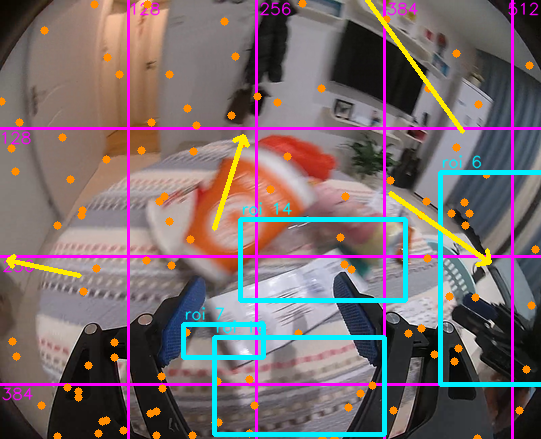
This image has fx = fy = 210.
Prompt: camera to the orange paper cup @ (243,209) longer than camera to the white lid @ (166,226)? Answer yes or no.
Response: No

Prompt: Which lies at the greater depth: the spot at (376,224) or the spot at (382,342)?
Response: The spot at (376,224)

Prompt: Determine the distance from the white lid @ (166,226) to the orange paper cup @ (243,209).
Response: 10.5 centimetres

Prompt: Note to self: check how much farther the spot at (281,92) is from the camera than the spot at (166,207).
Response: 121.4 centimetres

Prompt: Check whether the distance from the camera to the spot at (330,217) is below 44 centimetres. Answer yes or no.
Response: Yes

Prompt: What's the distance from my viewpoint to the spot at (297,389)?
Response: 13.9 centimetres

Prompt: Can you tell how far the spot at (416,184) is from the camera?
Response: 216.9 centimetres

